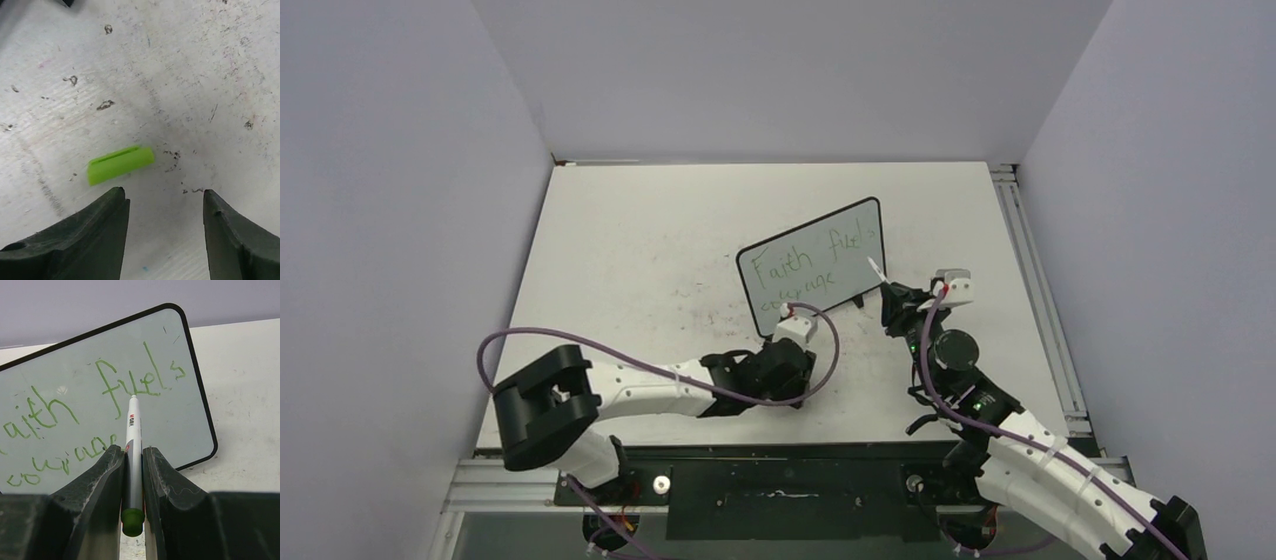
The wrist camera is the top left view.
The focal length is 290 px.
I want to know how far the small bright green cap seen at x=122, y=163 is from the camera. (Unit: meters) Roughly 0.175 m
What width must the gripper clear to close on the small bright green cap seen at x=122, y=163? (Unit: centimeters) Roughly 1.5 cm
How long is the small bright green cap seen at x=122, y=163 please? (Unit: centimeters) Roughly 4.3 cm
